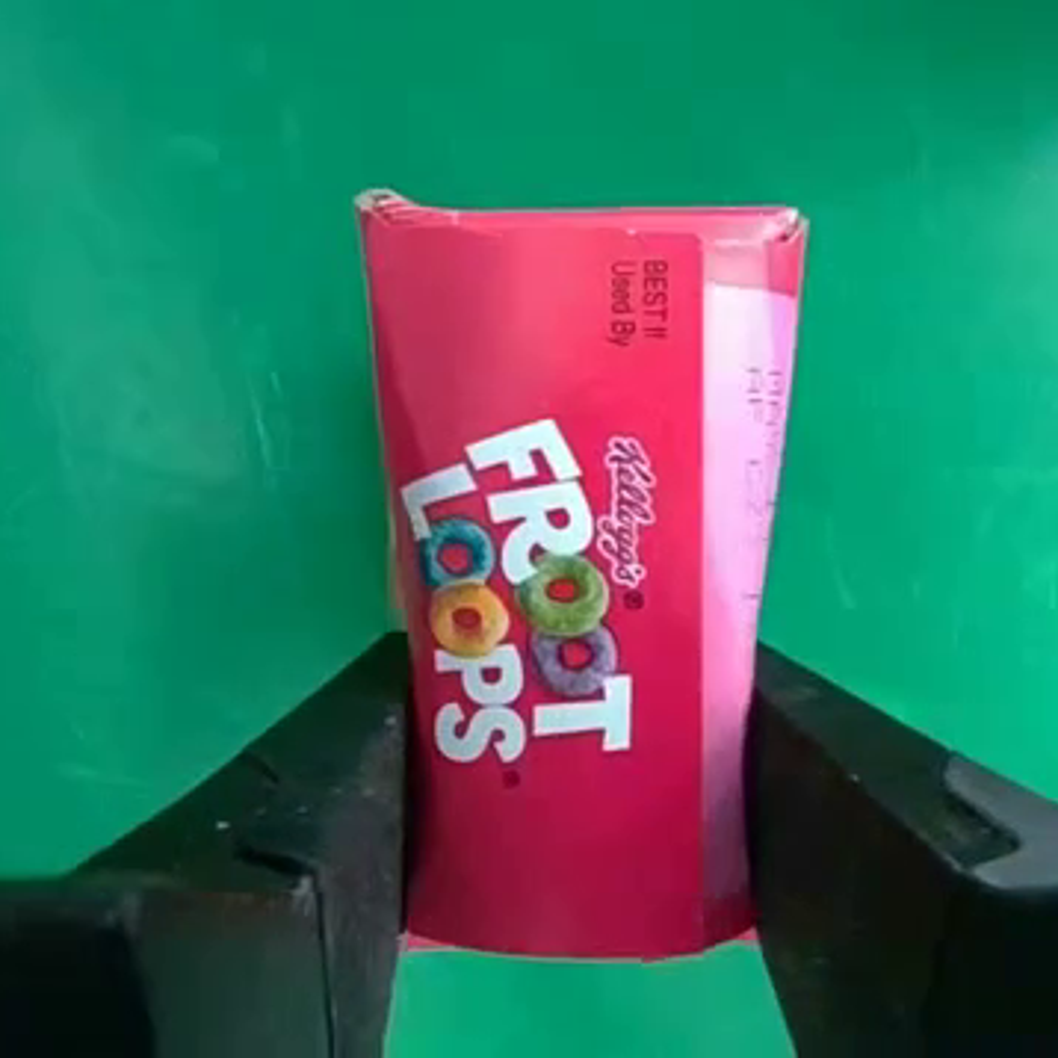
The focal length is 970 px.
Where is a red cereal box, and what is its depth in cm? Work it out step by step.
Location: (583, 332)
Edges: (554, 952), (582, 211)
Apparent size = √((582 - 554)² + (952 - 211)²) = 742 px
Real size ≈ 6.6 cm
Distance from the camera = focal length × real size / apparent size = 970 × 6.6 / 742 = 8.6 cm
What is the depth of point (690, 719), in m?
0.086
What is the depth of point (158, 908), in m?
0.038
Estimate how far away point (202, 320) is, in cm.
20.4
